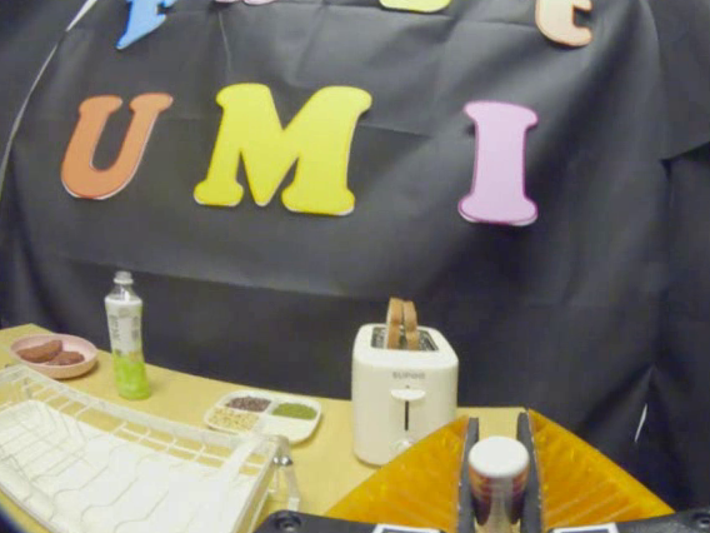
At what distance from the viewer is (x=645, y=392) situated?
68.7 cm

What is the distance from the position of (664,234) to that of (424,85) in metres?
0.68

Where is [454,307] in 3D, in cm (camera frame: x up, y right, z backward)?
(-9.3, 19.4, -77.6)

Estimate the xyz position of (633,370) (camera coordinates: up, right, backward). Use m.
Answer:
(-0.276, 0.586, -0.699)

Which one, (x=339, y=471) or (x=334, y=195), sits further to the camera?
(x=334, y=195)

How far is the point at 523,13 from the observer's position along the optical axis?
0.81 meters

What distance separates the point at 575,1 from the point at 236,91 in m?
0.97

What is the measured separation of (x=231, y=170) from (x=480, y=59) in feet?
2.08

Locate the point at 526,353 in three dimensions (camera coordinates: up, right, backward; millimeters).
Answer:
(-210, 343, -757)

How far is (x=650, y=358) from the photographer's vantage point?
2.260 ft

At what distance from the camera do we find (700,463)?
442 millimetres

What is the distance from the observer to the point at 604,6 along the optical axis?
791mm

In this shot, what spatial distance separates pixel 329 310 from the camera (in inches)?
30.59

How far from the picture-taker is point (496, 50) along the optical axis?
0.81 m

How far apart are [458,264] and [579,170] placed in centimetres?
38.2

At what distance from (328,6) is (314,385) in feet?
3.27

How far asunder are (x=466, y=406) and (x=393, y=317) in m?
0.40

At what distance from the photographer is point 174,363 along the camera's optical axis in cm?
78.4

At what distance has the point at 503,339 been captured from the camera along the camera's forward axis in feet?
2.51

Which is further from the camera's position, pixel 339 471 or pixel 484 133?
pixel 484 133
